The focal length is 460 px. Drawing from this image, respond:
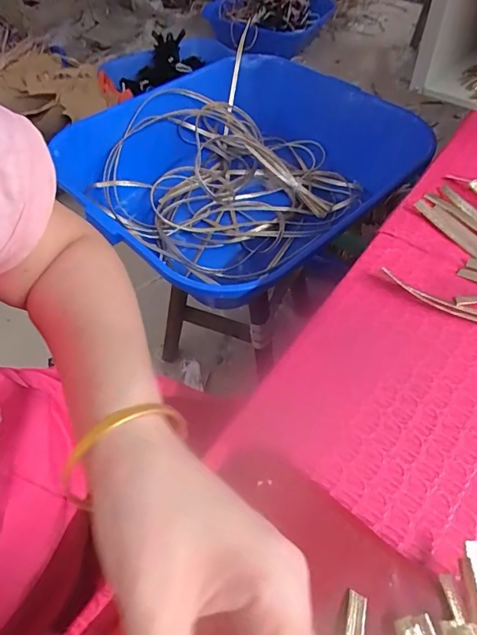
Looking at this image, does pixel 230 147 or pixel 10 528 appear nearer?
pixel 10 528

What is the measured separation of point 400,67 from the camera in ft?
7.93

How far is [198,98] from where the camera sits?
3.222ft

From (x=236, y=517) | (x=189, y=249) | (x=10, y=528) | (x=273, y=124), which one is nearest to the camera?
(x=236, y=517)

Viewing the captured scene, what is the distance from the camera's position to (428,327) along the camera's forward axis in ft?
1.33

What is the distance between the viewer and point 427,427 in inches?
13.78

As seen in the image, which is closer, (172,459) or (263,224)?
(172,459)

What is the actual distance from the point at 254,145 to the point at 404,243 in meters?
0.60

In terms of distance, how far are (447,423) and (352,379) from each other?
74 mm

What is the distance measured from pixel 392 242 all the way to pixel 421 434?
0.658ft

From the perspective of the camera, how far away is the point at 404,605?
0.881ft

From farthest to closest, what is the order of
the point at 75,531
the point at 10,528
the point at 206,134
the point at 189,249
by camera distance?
the point at 206,134 > the point at 189,249 > the point at 75,531 > the point at 10,528

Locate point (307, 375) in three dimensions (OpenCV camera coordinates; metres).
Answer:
(0.055, 0.046, 0.378)

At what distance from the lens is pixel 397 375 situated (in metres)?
0.38

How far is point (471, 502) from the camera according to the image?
31.9cm

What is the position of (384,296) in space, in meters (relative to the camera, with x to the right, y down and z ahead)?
(0.132, -0.020, 0.423)

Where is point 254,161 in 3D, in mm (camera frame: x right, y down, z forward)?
(37, -354, 1026)

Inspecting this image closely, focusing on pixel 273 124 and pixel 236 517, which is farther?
pixel 273 124

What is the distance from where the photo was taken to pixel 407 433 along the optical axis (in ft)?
1.14

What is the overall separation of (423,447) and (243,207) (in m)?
0.69

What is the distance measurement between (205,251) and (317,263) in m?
0.52

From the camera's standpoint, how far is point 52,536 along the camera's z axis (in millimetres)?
366

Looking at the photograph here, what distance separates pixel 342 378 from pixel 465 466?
0.10 meters
